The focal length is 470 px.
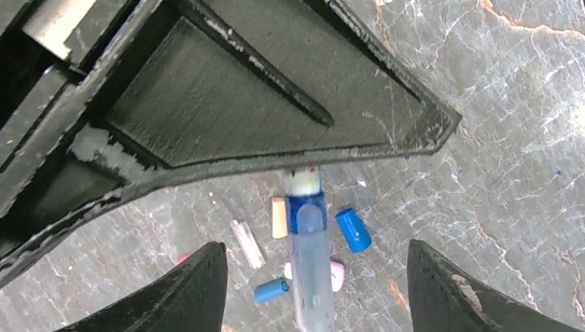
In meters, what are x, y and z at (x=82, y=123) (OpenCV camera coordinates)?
(-0.045, -0.009, 0.103)

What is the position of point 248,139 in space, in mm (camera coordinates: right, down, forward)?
(-11, -7, 119)

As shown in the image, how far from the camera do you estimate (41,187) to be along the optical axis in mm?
106

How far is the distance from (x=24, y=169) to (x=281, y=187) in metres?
0.271

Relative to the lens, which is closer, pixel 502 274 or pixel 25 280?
pixel 502 274

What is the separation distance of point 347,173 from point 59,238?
252 mm

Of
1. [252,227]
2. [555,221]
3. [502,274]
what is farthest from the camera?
[252,227]

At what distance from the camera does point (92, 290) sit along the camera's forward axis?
1.602ft

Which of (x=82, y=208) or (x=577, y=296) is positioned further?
(x=577, y=296)

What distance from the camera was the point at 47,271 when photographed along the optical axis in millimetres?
508

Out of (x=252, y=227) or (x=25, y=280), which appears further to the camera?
(x=25, y=280)

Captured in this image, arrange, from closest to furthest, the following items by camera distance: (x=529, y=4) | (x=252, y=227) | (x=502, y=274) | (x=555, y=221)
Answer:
(x=529, y=4), (x=555, y=221), (x=502, y=274), (x=252, y=227)

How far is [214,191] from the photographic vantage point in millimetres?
391

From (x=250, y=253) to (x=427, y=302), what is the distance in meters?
0.288

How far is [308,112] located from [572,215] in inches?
9.57

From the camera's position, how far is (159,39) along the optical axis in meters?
0.112

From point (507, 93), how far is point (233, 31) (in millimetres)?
225

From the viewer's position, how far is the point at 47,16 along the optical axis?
93 mm

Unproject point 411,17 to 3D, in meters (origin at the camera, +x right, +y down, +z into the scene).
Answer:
(0.075, -0.093, 0.294)

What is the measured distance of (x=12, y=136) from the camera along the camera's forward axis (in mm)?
96

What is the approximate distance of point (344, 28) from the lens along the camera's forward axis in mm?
116

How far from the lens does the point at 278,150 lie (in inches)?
4.72
